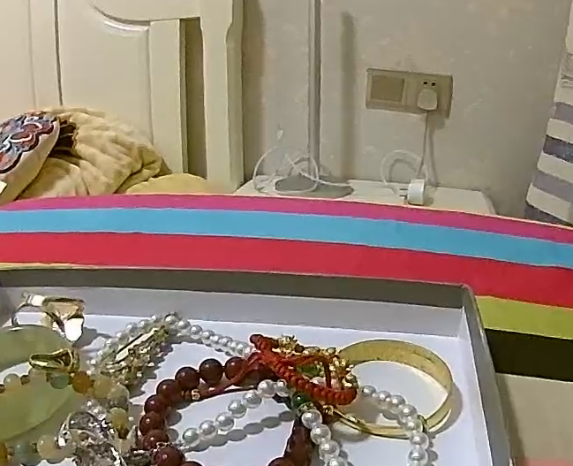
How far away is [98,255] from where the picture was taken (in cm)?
41.5

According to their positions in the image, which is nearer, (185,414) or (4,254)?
(185,414)

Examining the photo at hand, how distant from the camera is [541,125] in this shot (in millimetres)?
1061

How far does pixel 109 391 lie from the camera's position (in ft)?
0.734

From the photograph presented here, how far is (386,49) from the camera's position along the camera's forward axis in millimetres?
1094

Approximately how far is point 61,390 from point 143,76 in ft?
3.525

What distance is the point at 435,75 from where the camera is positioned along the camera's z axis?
1.089m

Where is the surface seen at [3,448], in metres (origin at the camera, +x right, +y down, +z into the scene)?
(-0.120, 0.082, 0.193)

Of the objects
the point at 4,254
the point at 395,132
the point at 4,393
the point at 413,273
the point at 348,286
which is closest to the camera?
the point at 4,393

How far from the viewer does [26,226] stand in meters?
0.503

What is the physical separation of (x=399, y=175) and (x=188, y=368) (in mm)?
992

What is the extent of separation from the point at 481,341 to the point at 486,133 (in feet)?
3.191

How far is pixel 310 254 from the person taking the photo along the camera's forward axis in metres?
0.398

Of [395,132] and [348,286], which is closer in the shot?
[348,286]

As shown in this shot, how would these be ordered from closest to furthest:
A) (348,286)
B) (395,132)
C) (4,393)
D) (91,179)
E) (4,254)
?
(4,393) → (348,286) → (4,254) → (91,179) → (395,132)

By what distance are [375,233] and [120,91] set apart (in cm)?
95.4

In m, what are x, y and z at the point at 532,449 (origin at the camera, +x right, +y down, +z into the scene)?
(0.105, 0.087, 0.201)

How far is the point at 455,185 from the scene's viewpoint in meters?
1.149

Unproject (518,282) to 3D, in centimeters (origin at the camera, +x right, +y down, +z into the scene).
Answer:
(16.2, 2.9, 35.9)

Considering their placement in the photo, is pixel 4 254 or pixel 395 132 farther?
pixel 395 132

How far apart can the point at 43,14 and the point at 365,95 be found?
790 millimetres

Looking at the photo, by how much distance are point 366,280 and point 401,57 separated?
3.026 feet

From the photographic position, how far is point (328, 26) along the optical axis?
110.5 centimetres
